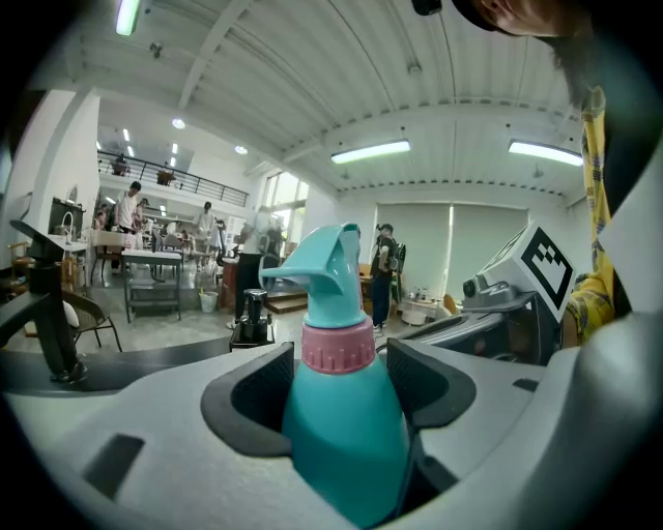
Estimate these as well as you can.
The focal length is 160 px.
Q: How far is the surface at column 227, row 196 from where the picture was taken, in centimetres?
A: 603.9 cm
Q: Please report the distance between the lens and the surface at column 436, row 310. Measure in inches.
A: 94.1 in
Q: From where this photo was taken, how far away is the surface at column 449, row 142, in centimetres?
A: 163.2 cm
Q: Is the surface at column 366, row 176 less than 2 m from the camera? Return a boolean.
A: false
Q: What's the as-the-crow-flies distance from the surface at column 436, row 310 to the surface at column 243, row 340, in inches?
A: 117.4 in
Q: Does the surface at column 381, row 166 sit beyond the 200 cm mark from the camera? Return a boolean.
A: true
